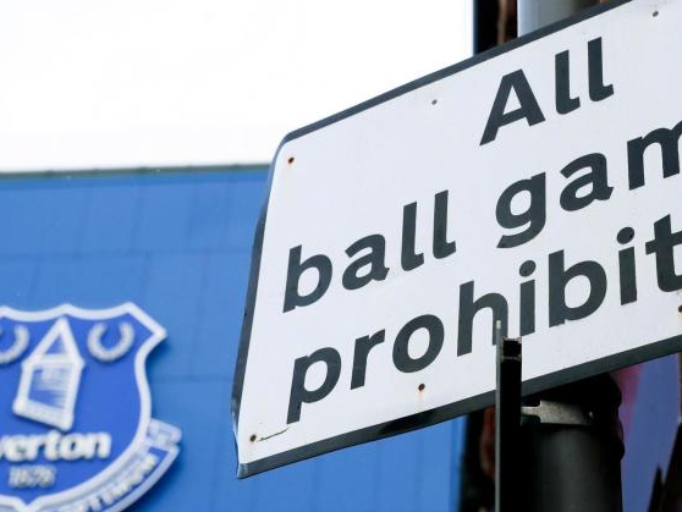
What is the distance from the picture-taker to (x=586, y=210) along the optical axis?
238 centimetres

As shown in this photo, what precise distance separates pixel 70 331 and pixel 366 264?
64.4 ft

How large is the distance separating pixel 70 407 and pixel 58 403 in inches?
7.4

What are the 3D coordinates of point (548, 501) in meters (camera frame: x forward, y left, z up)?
(2.18, -0.30, -0.35)

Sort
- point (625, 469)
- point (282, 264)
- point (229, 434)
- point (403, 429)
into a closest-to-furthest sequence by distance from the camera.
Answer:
point (403, 429) → point (282, 264) → point (625, 469) → point (229, 434)

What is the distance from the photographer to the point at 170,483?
68.0 feet

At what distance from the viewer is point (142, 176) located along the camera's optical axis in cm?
2348

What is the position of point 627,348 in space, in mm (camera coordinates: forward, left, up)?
(2170, -409, -133)

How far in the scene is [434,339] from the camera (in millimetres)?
2402

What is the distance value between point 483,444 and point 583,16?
14.3m

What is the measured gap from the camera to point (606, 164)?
2.42 meters

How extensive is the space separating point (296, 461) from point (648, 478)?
399 centimetres

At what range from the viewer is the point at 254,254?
9.44 feet

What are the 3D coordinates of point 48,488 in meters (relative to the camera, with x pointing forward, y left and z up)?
(20.68, 3.90, -3.10)

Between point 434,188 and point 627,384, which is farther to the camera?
point 627,384

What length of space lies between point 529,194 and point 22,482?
62.4 ft

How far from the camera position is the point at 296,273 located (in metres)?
2.75

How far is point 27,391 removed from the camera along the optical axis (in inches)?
839

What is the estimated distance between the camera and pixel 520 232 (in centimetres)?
245

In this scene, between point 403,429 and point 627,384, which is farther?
point 627,384

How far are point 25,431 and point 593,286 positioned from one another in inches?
764

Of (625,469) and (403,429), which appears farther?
(625,469)

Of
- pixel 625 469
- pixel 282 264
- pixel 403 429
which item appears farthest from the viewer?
pixel 625 469
